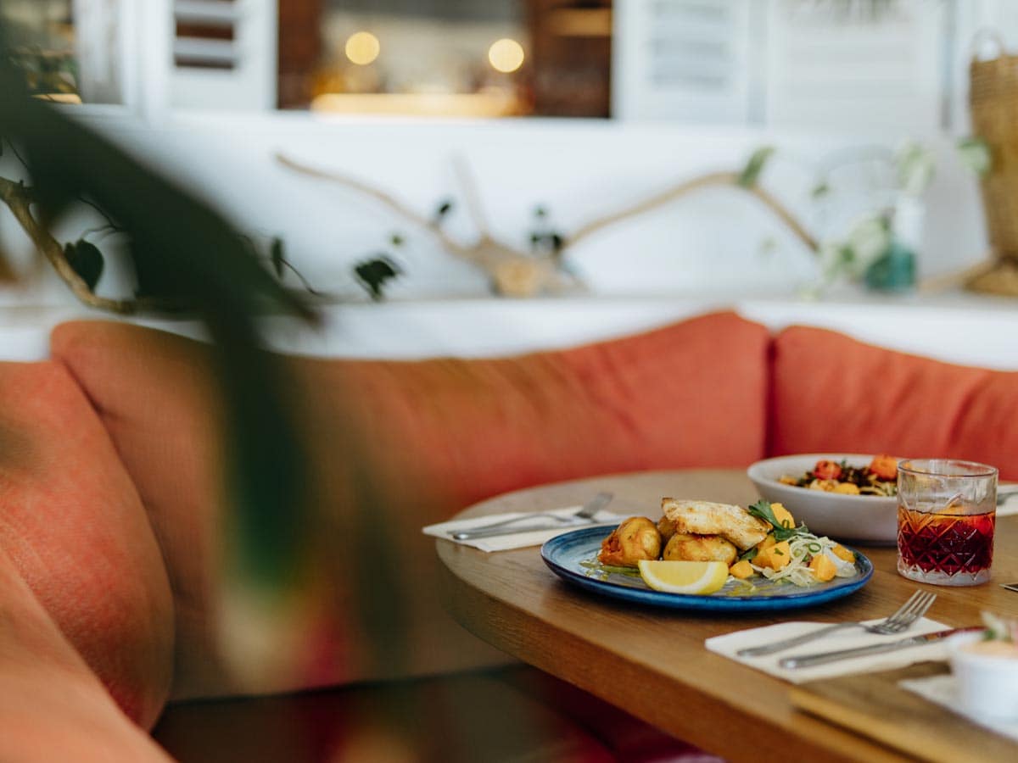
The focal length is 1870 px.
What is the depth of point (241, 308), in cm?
65.2
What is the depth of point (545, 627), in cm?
147.4
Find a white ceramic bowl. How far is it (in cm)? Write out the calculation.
Location: (828, 504)
Edge pixels: (750, 466), (897, 532)
Size in pixels = √((897 - 750)² + (532 - 466)²) = 161 px
Actual size ≈ 14.6 cm
Distance = focal length × actual size / size in pixels = 1870 × 14.6 / 161 = 169.6 cm
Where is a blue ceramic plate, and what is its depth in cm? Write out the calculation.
Location: (632, 588)
Edge pixels: (546, 564), (855, 591)
Size in pixels = √((855 - 546)² + (591 - 564)²) = 310 px
Actual size ≈ 24.7 cm
Distance = focal length × actual size / size in pixels = 1870 × 24.7 / 310 = 149.0 cm
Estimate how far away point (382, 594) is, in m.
0.693
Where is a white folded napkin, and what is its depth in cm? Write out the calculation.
Location: (828, 646)
Edge pixels: (707, 648), (943, 648)
Size in pixels = 943 - 707 = 236 px
Actual size ≈ 17.3 cm
Distance = focal length × actual size / size in pixels = 1870 × 17.3 / 236 = 137.1 cm
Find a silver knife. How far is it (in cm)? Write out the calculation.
Location: (871, 648)
Edge pixels: (778, 665), (983, 627)
Size in pixels = √((983 - 778)² + (665 - 627)²) = 208 px
Actual size ≈ 14.9 cm
Distance = focal length × actual size / size in pixels = 1870 × 14.9 / 208 = 134.0 cm
